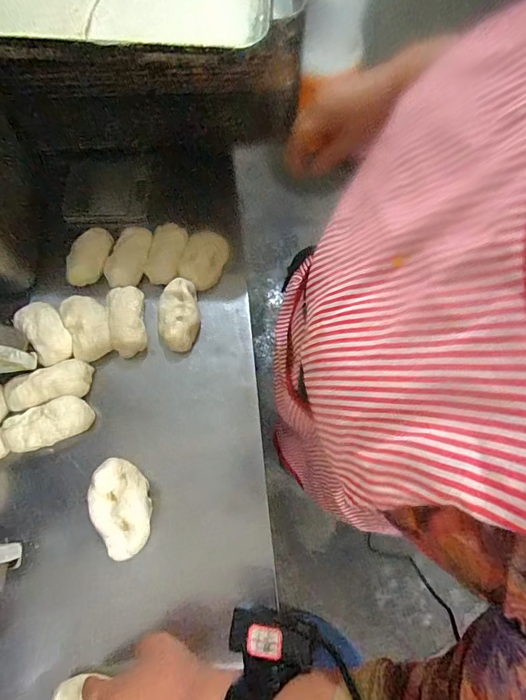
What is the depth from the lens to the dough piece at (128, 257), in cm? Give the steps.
Edges: (135, 226), (120, 287)
Real size across the line of sight ≈ 8.8 cm
Size in pixels = √((135 − 120)² + (287 − 226)²) = 63 px
Focal length ≈ 380 px
Distance from the camera = focal length × real size ÷ size in pixels = 380 × 8.8 ÷ 63 = 53.1 cm
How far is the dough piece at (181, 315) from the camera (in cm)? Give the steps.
Edges: (179, 277), (179, 353)
Real size across the line of sight ≈ 10.3 cm
Size in pixels = 353 − 277 = 76 px
Distance from the camera = focal length × real size ÷ size in pixels = 380 × 10.3 ÷ 76 = 51.5 cm
